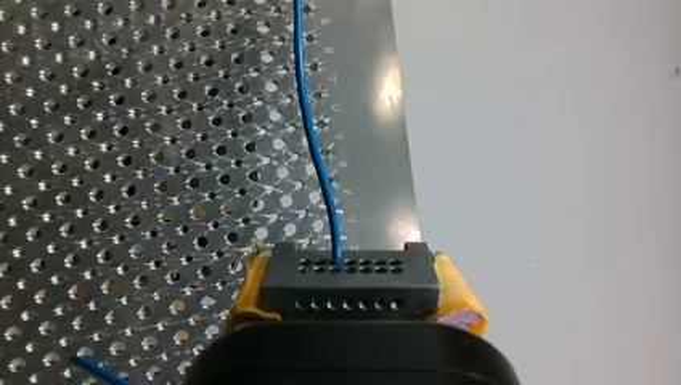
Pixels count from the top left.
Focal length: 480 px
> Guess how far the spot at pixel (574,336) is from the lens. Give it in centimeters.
37.8 cm from the camera.
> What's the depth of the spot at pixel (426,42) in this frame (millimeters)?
Maybe 356 mm.
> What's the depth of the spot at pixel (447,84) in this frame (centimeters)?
Estimated at 35.9 cm.
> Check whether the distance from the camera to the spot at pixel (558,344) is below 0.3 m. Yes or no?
no
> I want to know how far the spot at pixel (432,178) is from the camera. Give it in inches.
Looks like 14.1 in.
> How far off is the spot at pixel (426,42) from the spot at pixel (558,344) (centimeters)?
It's about 25.1 cm.
